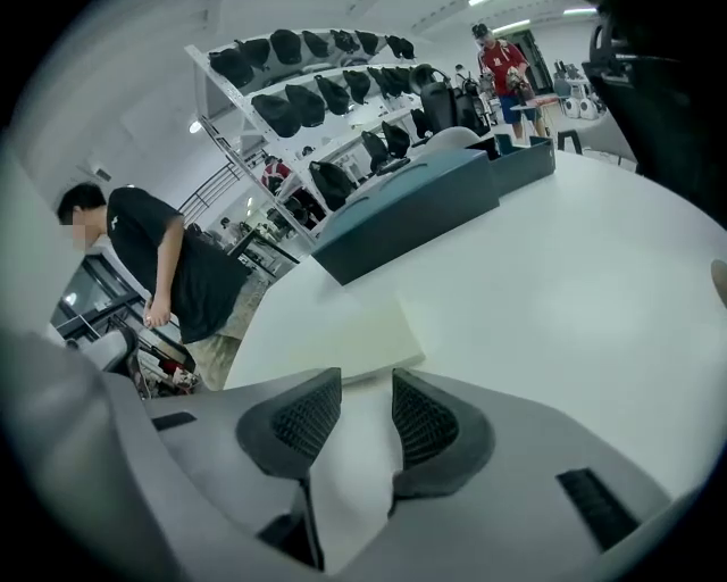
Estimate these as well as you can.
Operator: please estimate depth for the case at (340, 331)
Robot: The camera is 18.7 cm from the case at (340, 331).
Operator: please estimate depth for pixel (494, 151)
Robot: The camera is 22.5 cm from pixel (494, 151).
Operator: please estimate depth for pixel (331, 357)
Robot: The camera is 16.9 cm from pixel (331, 357).
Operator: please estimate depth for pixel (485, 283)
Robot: The camera is 12.9 cm from pixel (485, 283).
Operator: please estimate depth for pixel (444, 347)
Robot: The camera is 11.7 cm from pixel (444, 347).
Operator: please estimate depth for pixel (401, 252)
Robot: The camera is 22.1 cm from pixel (401, 252).
